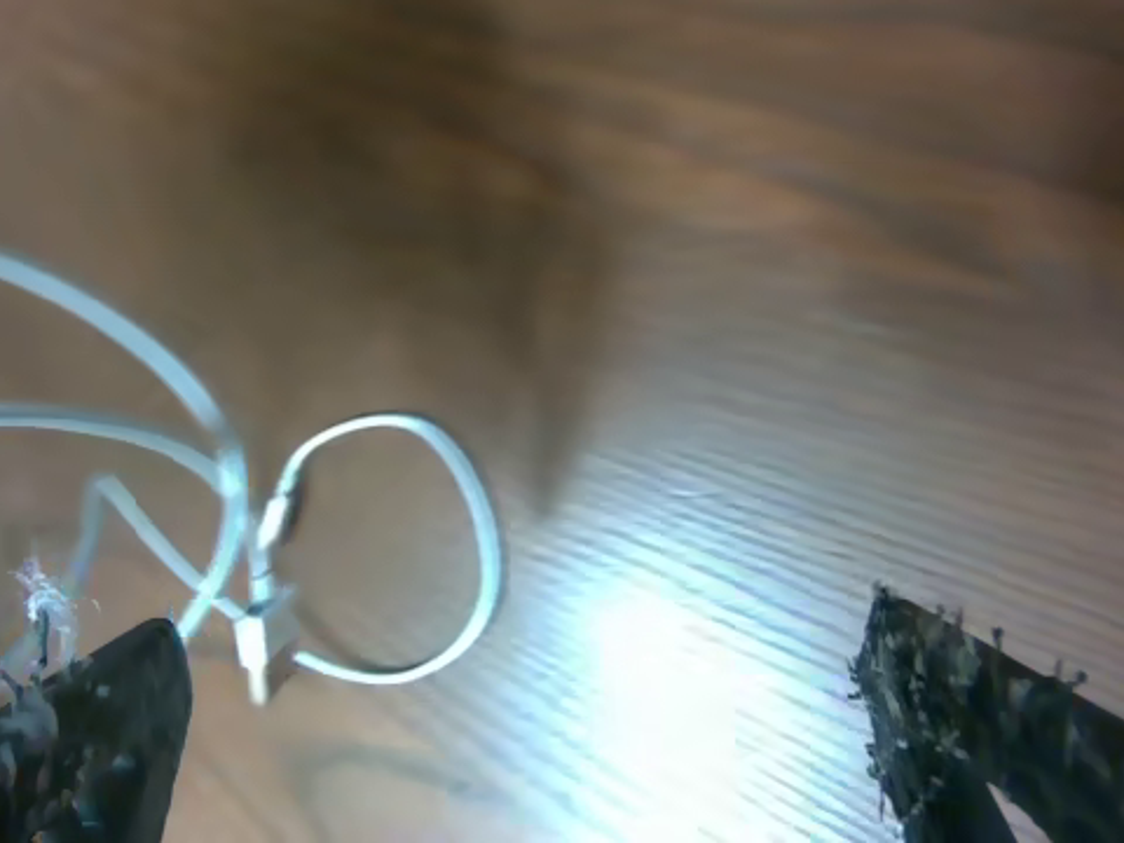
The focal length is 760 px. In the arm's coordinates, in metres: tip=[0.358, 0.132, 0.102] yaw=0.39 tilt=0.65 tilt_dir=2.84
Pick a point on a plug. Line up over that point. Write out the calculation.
Plug: at (268, 631)
Where the gripper would land: (729, 546)
Error right in the image ≈ -0.171 m
Error up in the image ≈ -0.051 m
Image right, in the arm's axes = (cos(yaw), sin(yaw)) = (cos(0.39), sin(0.39)) = (0.925, 0.380)
Image up, in the arm's axes = (-sin(yaw), cos(yaw)) = (-0.380, 0.925)
Move = error right × image right + error up × image up = -0.171 × (0.925, 0.380) + (-0.051) × (-0.380, 0.925) = (-0.139, -0.112) m
New position = tip + move = (0.358, 0.132) + (-0.139, -0.112) = (0.219, 0.020) m
Distance to move = √((-0.139)² + (-0.112)²) = 0.179 m
Lined up to begin with (within 0.02 m)? 0.179 ≥ 0.02, so no
